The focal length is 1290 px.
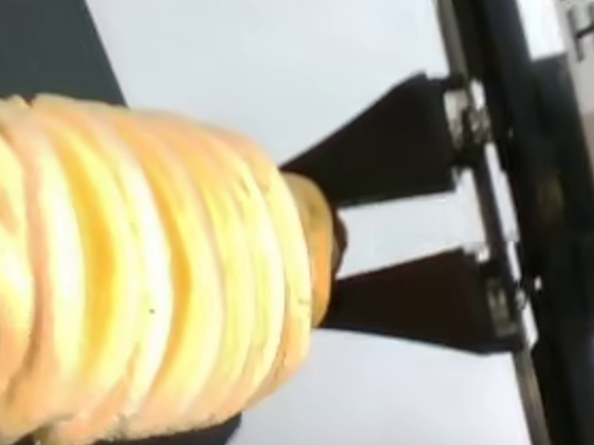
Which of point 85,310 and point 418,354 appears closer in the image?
point 85,310

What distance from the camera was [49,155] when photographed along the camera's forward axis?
0.20 metres

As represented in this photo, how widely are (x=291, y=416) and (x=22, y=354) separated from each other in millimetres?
635

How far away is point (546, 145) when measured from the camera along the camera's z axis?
0.922 feet

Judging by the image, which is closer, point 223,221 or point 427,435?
point 223,221

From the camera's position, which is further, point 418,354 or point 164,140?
point 418,354

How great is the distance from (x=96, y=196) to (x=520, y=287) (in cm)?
11.9

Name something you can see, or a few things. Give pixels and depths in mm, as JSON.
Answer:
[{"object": "loaf", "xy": [100, 270], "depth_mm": 198}]

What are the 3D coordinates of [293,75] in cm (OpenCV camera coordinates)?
(-0.2, -9.1, 79.2)

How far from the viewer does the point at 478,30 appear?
29.8 centimetres

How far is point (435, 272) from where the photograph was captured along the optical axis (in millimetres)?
283

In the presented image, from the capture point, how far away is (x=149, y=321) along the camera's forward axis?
204mm

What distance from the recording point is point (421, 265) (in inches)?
11.21

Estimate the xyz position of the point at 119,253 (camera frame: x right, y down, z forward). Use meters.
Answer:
(-0.027, 0.005, 0.201)

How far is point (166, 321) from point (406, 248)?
0.58m

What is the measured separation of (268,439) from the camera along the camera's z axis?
824 mm

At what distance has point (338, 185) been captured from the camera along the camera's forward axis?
0.980 feet

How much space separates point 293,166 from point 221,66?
0.51 m
